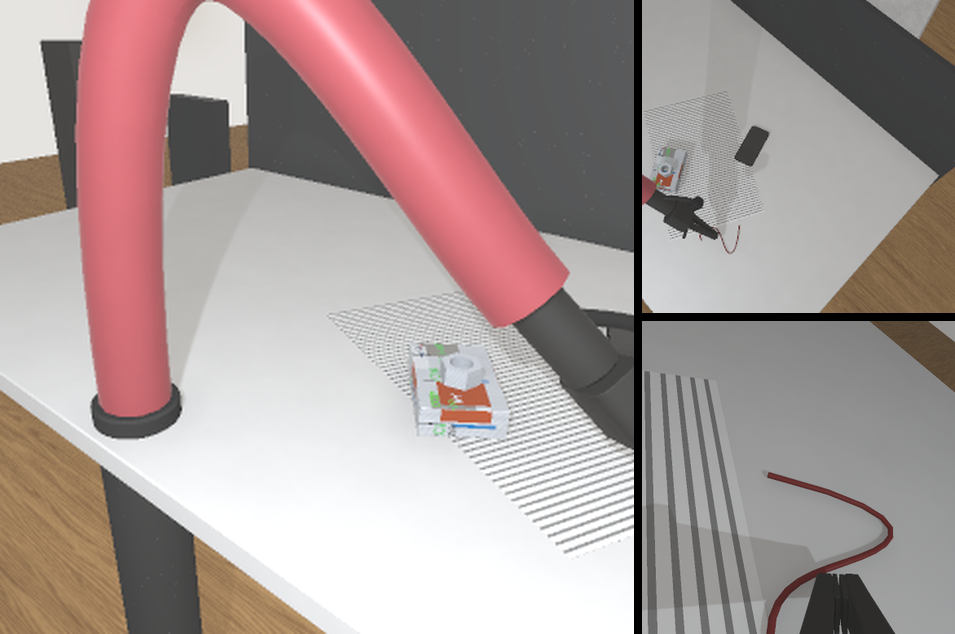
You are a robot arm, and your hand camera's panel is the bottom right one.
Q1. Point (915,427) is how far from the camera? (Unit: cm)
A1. Depth: 27.1 cm.

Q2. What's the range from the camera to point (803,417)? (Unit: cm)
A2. About 21.2 cm from the camera.

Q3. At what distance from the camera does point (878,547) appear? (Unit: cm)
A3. Roughly 15.8 cm from the viewpoint.

